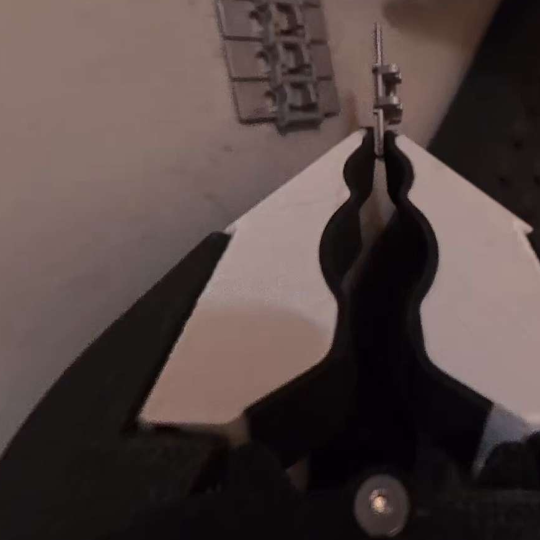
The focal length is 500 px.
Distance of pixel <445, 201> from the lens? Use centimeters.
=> 9.6cm
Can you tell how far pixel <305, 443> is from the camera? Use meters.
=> 0.081m
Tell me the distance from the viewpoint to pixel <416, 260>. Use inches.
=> 6.6in
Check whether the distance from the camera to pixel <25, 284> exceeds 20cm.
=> Nope
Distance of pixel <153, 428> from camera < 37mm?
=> Nope
